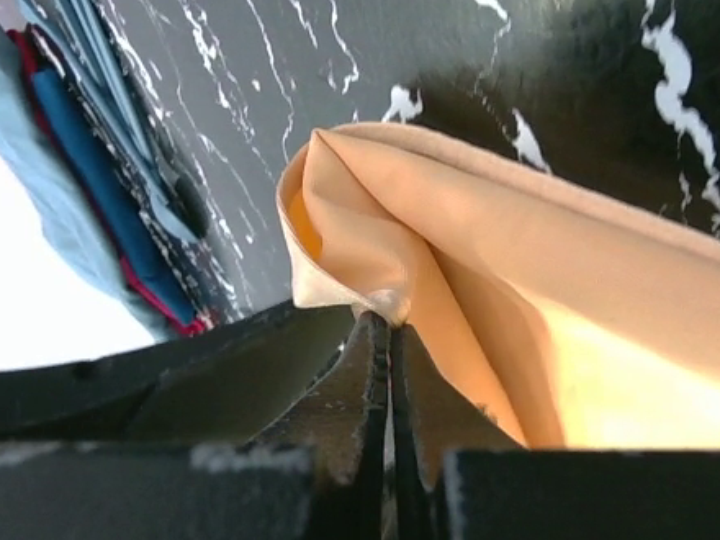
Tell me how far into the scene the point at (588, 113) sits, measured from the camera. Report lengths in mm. 121 mm
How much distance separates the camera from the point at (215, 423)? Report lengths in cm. 19.1 cm
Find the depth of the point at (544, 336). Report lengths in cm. 14.5 cm
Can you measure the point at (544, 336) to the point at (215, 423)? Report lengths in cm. 10.0 cm
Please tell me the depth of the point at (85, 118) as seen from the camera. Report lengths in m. 0.503 m
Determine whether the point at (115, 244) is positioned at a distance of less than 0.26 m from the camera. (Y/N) N
